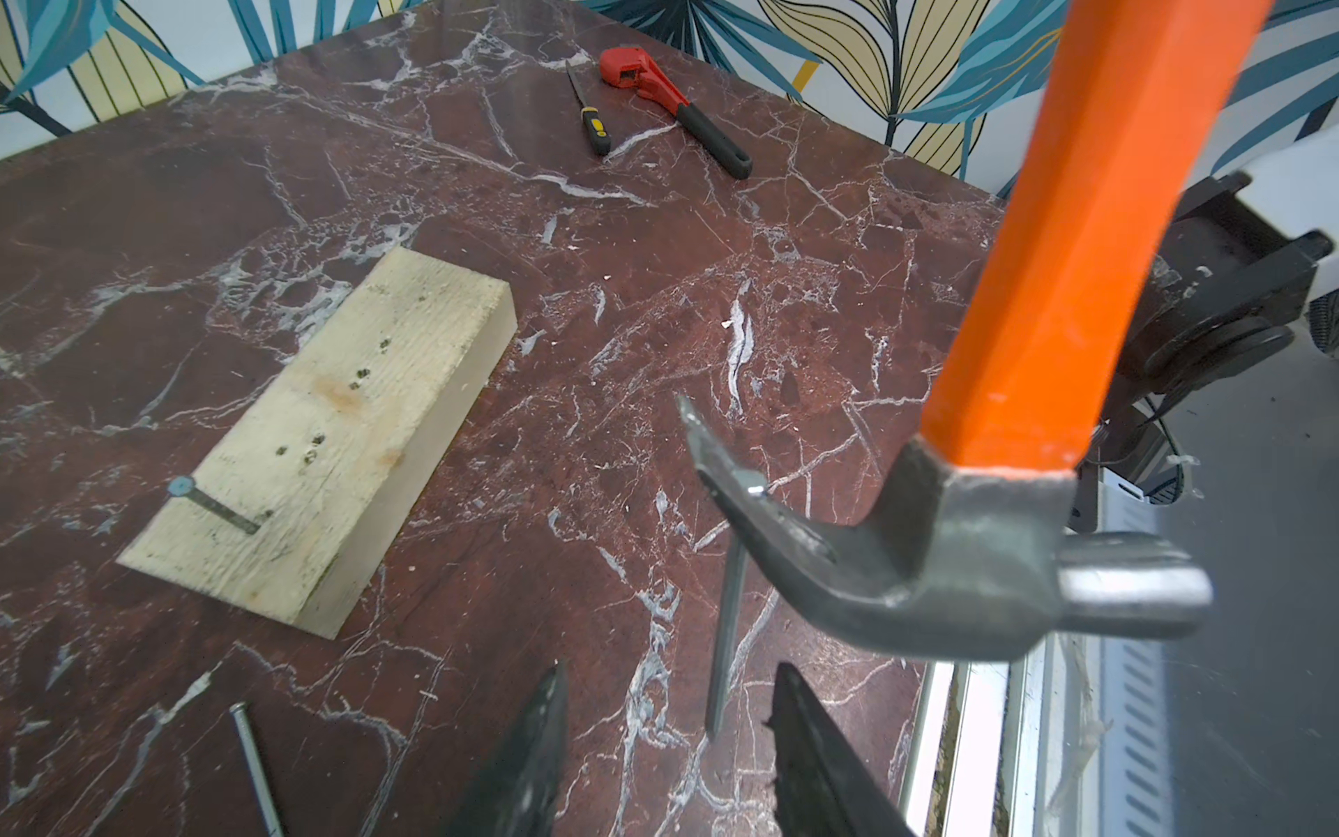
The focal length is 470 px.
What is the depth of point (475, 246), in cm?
36.9
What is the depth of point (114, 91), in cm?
40.4
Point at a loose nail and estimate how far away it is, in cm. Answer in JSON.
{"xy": [253, 767], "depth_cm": 19.6}
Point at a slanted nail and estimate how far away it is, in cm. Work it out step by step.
Location: (217, 508)
Edge pixels: (170, 482), (260, 525)
Span in the image = sqrt((260 - 170)^2 + (525 - 482)^2) = 100 px
Real span ≈ 4.2 cm
Distance from the camera = focal length * real span / span in the image = 470 * 4.2 / 100 = 19.7 cm
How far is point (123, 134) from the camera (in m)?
0.37
